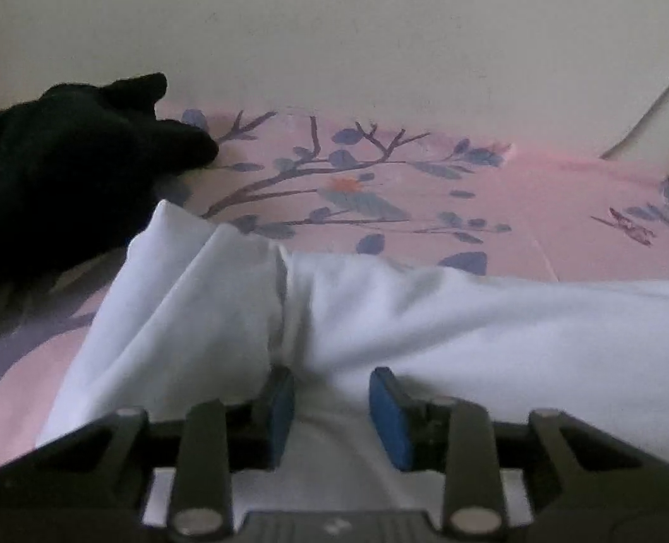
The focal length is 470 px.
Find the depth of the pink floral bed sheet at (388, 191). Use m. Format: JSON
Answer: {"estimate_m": 0.363}
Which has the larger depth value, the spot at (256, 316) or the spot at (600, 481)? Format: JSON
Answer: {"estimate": "spot at (256, 316)"}
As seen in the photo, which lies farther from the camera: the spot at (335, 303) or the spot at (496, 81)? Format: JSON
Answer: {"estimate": "spot at (496, 81)"}
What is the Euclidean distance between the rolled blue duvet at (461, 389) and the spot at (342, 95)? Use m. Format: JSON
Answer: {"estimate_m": null}
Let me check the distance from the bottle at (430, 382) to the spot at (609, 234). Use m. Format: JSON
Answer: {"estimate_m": null}
